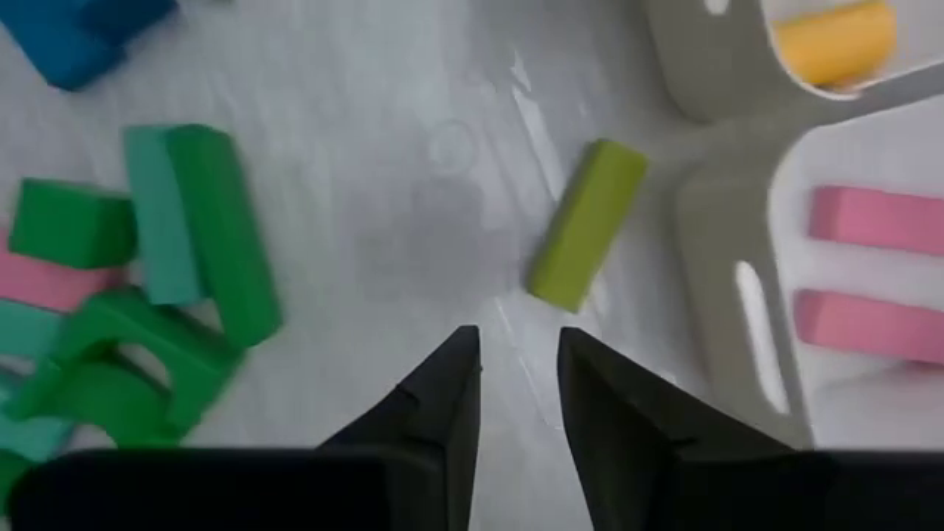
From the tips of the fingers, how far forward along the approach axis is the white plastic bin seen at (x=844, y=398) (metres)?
0.090 m.

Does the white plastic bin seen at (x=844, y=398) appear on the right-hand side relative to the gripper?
Yes.

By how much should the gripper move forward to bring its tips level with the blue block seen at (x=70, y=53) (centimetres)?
11.4 cm.

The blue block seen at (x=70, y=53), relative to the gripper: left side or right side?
Left.

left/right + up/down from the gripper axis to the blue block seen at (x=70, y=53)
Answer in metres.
0.173 m left, 0.069 m up.

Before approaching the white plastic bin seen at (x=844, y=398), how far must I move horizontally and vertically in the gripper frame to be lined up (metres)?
0.163 m right, 0.080 m down.

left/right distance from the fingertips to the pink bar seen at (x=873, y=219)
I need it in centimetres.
17.0 cm right.

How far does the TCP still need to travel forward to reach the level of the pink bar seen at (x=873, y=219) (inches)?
4.4 in.

